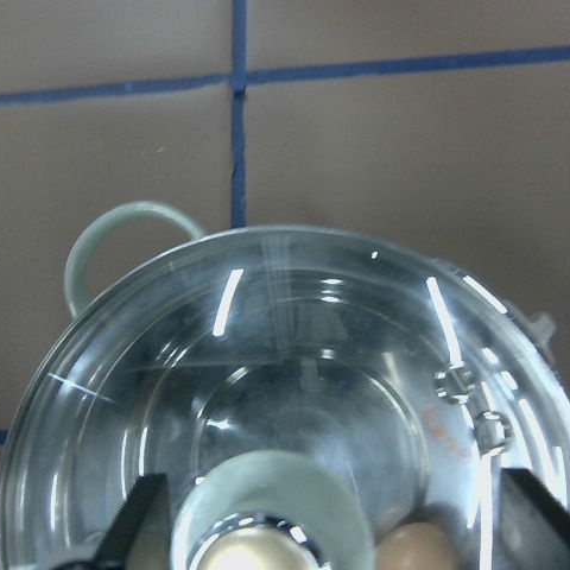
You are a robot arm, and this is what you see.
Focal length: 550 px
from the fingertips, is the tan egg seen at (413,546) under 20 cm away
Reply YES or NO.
YES
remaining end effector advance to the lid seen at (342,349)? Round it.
approximately 14 cm
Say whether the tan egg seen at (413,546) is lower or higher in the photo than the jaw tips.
lower
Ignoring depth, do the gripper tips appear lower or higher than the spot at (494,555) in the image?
higher
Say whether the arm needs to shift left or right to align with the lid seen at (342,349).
right
